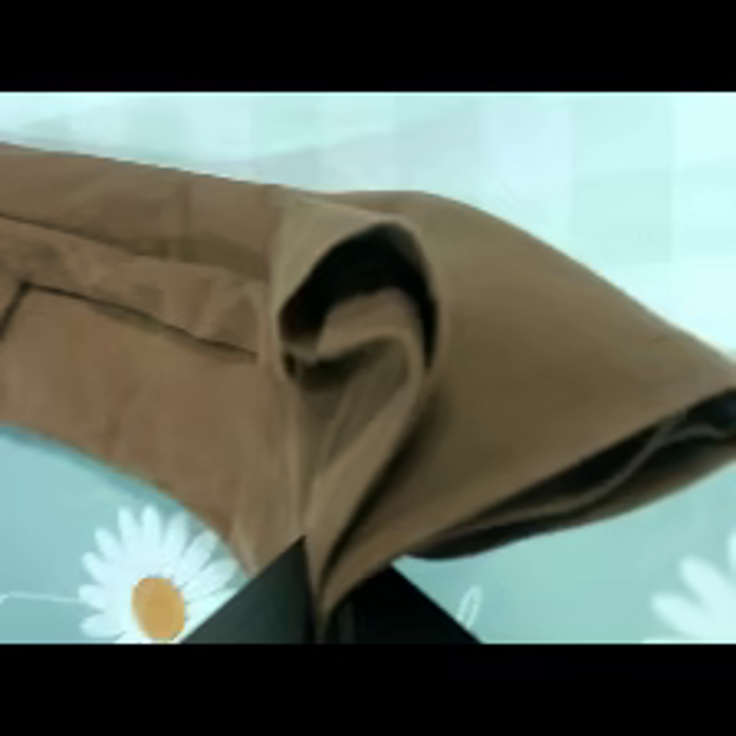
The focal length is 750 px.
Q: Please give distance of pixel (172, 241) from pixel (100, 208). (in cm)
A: 5.0 cm
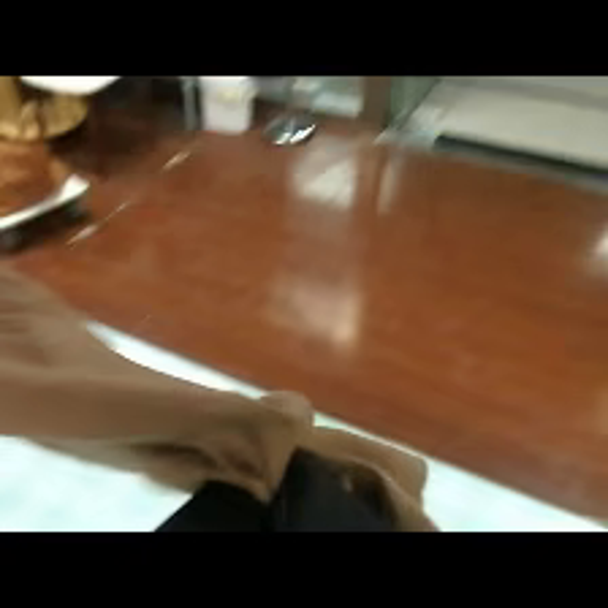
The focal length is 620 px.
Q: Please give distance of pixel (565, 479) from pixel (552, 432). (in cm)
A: 5.6 cm
